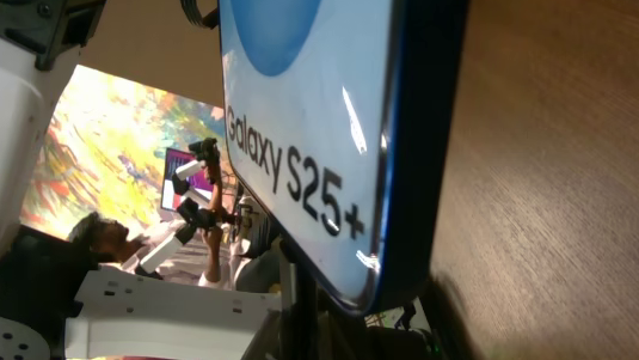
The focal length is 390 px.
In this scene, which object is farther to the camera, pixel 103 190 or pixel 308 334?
pixel 103 190

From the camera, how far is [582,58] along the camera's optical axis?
34.7cm

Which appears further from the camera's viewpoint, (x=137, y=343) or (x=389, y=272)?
(x=137, y=343)

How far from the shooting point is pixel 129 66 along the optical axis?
71.2 centimetres

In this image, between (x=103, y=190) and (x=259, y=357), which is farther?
(x=103, y=190)

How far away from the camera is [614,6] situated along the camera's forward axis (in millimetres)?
332

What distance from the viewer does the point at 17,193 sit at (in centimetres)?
23.8

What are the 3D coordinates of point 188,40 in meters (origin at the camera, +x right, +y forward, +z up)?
(-0.243, 0.704, 0.257)

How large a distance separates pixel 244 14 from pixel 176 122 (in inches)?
99.24

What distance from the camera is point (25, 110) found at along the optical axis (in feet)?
0.669

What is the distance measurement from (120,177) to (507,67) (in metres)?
2.581

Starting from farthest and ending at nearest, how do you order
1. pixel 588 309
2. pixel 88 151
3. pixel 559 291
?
1. pixel 88 151
2. pixel 559 291
3. pixel 588 309

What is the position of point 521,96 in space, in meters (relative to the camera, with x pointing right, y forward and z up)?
(0.202, 0.403, 0.084)

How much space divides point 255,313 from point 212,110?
2.256m

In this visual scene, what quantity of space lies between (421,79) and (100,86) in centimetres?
258.5

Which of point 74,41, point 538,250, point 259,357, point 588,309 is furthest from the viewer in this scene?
point 538,250

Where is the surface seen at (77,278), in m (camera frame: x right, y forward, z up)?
(-0.194, 0.294, -0.078)

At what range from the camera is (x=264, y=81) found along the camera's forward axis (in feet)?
0.228

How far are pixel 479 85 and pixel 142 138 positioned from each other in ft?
7.700

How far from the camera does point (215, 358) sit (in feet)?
1.020

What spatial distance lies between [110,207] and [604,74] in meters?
2.835

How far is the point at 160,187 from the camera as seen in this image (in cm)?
259.0

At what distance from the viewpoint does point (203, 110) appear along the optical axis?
2.411 meters
